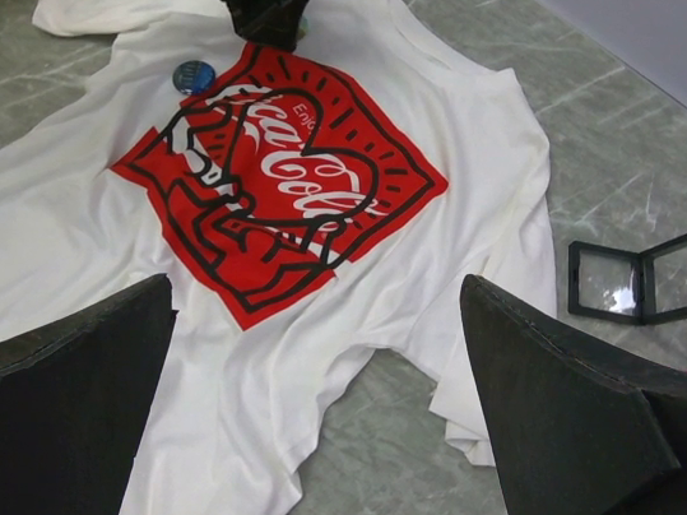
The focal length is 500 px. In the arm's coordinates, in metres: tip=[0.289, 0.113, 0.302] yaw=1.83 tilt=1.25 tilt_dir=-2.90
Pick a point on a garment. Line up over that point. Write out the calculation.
Garment: at (353, 171)
Going straight down, the gripper lands at: (305, 375)
Error right in the image: about 0.042 m
Error up in the image: about 0.193 m
Image right, in the arm's axes = (cos(yaw), sin(yaw)) = (cos(1.83), sin(1.83)) = (-0.256, 0.967)
Image up, in the arm's axes = (-sin(yaw), cos(yaw)) = (-0.967, -0.256)
Move = error right * image right + error up * image up = 0.042 * (-0.256, 0.967) + 0.193 * (-0.967, -0.256) = (-0.197, -0.009) m
New position = tip + move = (0.289, 0.113) + (-0.197, -0.009) = (0.092, 0.104) m
Distance to move = sqrt((-0.197)^2 + (-0.009)^2) = 0.197 m
Already lined up (within 0.02 m)? 0.197 >= 0.02, so no
